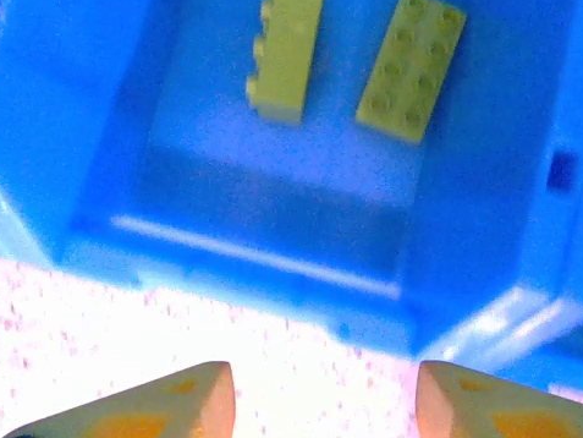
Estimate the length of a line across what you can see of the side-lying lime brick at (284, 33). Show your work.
Real size ≈ 2.2 cm
Edge pixels: (263, 29), (316, 39)
Apparent size = √((316 - 263)² + (39 - 29)²) = 54 px
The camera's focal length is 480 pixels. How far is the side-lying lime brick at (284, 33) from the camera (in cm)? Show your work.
Distance from the camera = focal length × real size / apparent size = 480 × 2.2 / 54 = 19.6 cm
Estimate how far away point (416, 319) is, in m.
0.171
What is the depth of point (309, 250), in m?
0.219
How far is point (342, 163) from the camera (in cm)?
22.1
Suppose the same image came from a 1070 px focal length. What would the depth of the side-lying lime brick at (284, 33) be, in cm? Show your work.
Distance from the camera = focal length × real size / apparent size = 1070 × 2.2 / 54 = 43.6 cm
